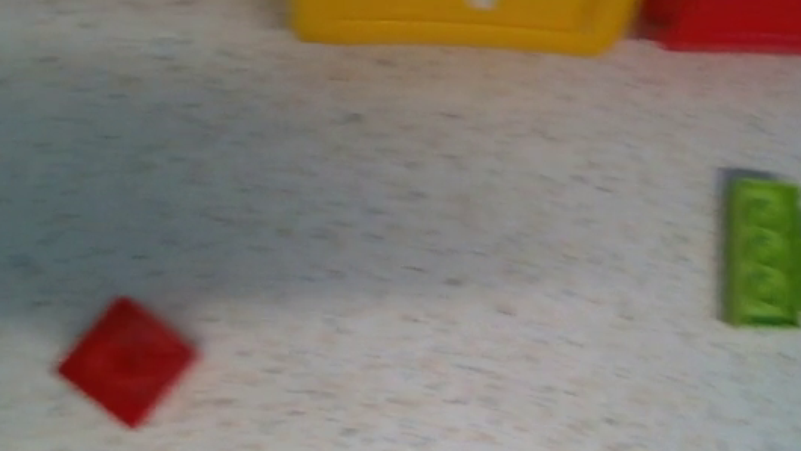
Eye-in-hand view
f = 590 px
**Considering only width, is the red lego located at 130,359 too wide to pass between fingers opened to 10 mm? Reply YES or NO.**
YES

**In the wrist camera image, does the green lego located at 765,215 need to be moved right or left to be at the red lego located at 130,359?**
left

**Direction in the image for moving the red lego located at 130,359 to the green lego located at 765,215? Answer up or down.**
up

